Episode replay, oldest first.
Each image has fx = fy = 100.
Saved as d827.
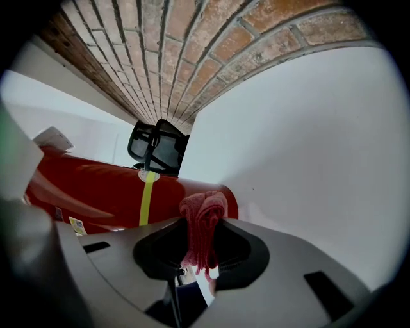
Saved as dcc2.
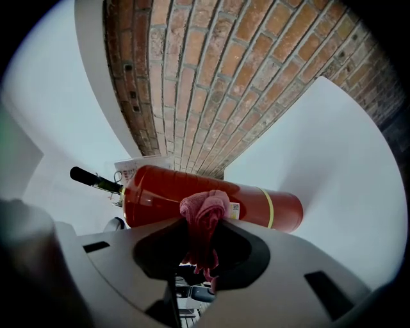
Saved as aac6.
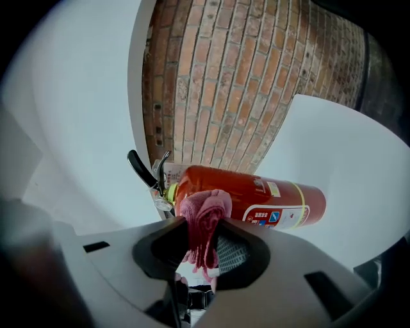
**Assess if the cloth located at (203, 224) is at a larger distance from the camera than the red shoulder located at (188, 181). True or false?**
False.

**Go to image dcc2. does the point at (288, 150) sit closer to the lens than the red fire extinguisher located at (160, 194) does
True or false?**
False.

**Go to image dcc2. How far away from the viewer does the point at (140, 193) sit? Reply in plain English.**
Looking through the camera, the point at (140, 193) is about 118 mm away.

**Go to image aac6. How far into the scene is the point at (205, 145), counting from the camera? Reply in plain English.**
The camera sees the point at (205, 145) at a depth of 524 mm.

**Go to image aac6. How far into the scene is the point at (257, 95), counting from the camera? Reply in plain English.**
The estimated depth of the point at (257, 95) from the camera is 333 mm.

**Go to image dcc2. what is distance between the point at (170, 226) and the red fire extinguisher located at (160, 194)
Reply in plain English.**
The segment joining the point at (170, 226) and the red fire extinguisher located at (160, 194) has a length of 61 mm.

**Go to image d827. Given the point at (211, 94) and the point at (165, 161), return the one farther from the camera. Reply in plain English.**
For the point at (211, 94) versus the point at (165, 161), the deeper object is the point at (165, 161).

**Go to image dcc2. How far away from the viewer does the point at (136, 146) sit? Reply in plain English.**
The picture puts the point at (136, 146) at a depth of 584 mm.

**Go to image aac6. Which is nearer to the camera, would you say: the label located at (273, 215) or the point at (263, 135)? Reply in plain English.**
Of the label located at (273, 215) and the point at (263, 135), the one in front from the camera's view is the label located at (273, 215).

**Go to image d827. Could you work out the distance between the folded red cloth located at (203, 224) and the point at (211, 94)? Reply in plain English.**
The real-world distance between the folded red cloth located at (203, 224) and the point at (211, 94) is approximately 434 mm.

